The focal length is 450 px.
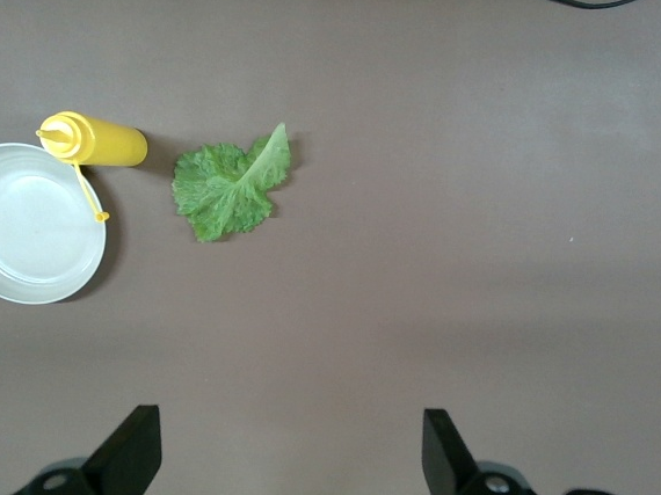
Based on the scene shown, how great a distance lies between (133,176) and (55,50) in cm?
17.1

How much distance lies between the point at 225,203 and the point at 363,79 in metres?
0.222

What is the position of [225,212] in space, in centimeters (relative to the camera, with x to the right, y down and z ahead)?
(-12.8, -4.2, 54.6)

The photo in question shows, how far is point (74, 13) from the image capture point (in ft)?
1.719

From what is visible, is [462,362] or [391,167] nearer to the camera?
[391,167]

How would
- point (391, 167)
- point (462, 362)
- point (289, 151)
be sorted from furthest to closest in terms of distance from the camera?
point (462, 362) → point (391, 167) → point (289, 151)

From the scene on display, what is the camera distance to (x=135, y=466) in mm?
128

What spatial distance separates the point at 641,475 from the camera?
2.039 ft

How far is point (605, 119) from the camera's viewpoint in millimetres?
544

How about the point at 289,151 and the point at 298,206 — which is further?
the point at 298,206

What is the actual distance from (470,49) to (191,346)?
508mm

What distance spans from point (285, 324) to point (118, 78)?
1.197 feet

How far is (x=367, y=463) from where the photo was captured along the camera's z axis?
0.619m

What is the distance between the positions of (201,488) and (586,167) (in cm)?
67.1

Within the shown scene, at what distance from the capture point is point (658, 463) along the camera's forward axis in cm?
61.9

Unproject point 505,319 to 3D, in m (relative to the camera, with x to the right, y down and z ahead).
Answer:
(0.228, 0.094, 0.585)

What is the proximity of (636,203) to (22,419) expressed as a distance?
34.03 inches

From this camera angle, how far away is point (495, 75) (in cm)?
53.5

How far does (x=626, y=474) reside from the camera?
62.2 centimetres

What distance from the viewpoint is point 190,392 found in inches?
23.72

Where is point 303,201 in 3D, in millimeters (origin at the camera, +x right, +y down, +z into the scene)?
(-34, -58, 561)

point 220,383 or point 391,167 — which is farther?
point 220,383

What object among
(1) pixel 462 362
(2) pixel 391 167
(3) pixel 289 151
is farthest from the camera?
(1) pixel 462 362
